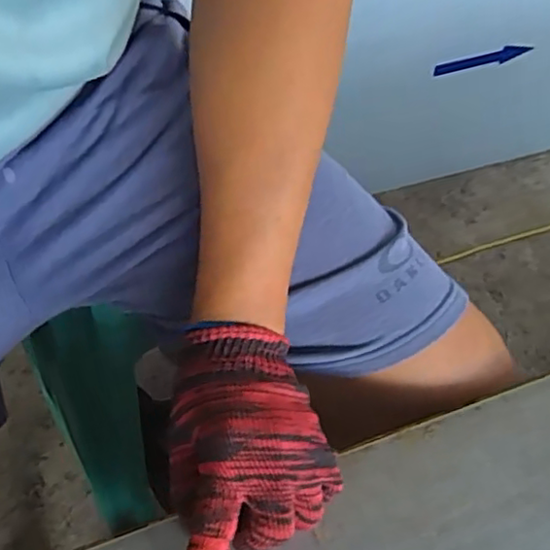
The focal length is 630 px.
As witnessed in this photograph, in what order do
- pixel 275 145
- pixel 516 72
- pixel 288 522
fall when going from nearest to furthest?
pixel 288 522 → pixel 275 145 → pixel 516 72

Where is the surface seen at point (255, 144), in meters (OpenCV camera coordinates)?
(-0.012, -0.068, 0.365)

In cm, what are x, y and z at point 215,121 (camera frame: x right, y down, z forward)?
(-3.5, -8.2, 37.4)

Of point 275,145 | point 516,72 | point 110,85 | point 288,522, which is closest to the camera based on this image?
point 288,522

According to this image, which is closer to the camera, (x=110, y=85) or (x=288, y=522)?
(x=288, y=522)

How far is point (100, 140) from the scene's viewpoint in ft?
1.41

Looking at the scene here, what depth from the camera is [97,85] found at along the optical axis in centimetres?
42.7

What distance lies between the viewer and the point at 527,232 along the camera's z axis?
144.6 centimetres

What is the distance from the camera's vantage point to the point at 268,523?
1.021ft

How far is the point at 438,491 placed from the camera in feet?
1.25

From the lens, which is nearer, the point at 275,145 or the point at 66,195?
the point at 275,145

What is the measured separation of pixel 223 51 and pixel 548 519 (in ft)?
1.09

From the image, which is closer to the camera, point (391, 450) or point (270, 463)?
point (270, 463)

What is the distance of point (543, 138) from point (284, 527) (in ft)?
4.51

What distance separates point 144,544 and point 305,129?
0.836 feet

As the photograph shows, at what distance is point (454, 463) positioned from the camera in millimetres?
391

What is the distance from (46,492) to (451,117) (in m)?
1.11

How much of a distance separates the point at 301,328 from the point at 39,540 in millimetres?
841

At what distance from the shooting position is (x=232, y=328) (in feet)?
1.23

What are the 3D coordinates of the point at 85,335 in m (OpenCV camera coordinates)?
(-0.166, 0.054, 0.534)

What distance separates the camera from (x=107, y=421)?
2.083ft

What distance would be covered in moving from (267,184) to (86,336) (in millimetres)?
250

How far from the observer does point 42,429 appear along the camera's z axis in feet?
3.76
